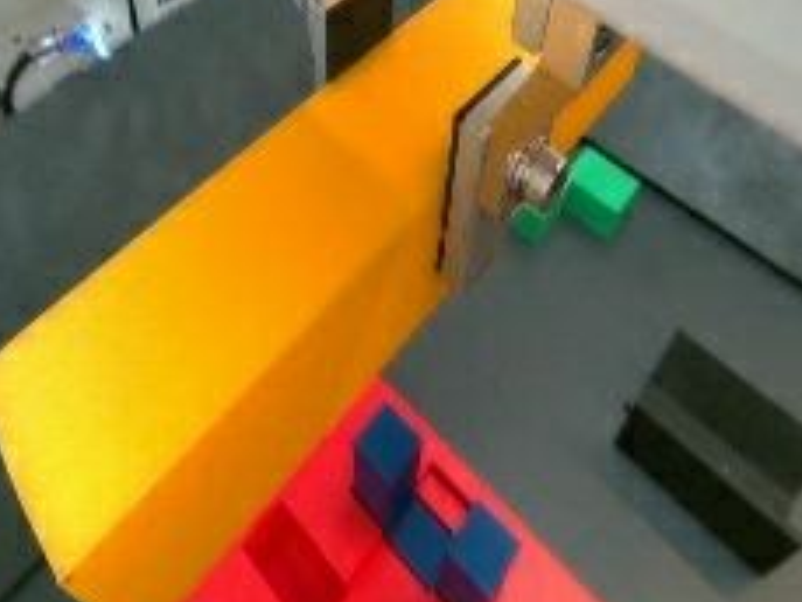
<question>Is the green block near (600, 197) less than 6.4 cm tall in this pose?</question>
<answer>Yes.</answer>
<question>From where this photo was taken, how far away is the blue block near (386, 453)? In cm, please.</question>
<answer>Close to 32.1 cm.</answer>
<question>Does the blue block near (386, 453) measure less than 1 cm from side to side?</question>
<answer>No.</answer>
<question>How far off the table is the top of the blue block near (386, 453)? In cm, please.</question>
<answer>Its top is 10.7 cm up.</answer>
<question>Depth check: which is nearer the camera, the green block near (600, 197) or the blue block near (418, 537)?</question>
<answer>The blue block is in front.</answer>
